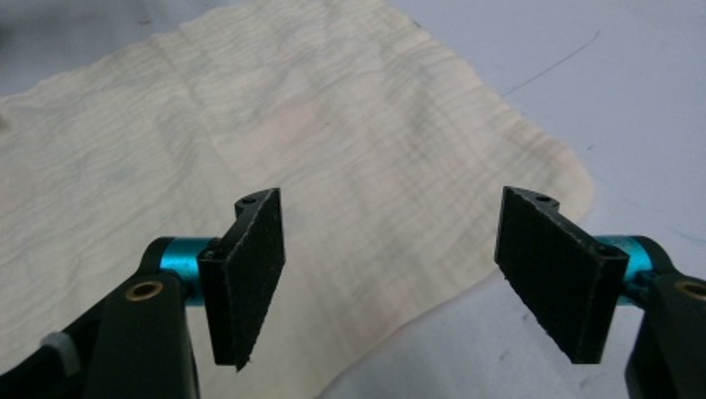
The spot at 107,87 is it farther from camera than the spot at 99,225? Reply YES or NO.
YES.
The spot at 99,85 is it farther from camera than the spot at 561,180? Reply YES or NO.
YES.
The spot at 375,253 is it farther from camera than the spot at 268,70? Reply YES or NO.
NO.
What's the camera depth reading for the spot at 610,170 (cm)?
The spot at 610,170 lies at roughly 17.7 cm from the camera.
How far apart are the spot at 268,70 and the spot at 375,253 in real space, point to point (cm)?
Between the spot at 268,70 and the spot at 375,253, the distance is 15.6 cm.
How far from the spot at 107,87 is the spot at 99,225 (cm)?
Between the spot at 99,225 and the spot at 107,87, the distance is 12.4 cm.
